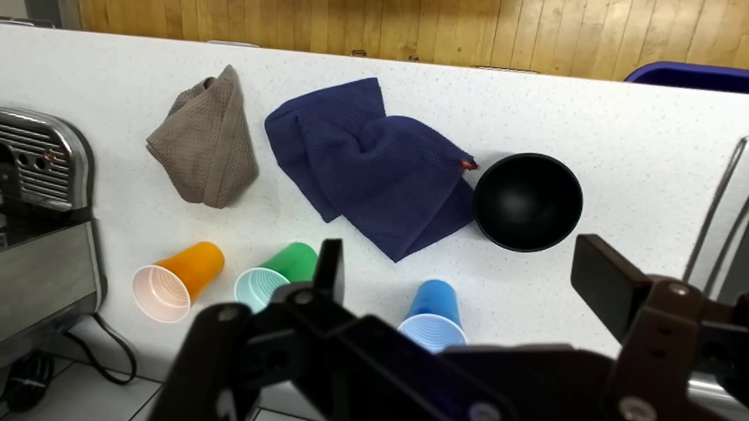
Suppose a tracker confused the two and placed the orange cup near 170,281 at the blue plastic cup near 430,326's location. In the image, is its error toward the right or left?
=> right
If the blue plastic cup near 430,326 tows the green cup near 287,268 behind it, which way is the pair heading in the image, right or left?
=> right
Suppose the green cup near 287,268 stays put and the orange cup near 170,281 is blown toward it. Would the orange cup near 170,281 drift to the right in the photo?
=> yes
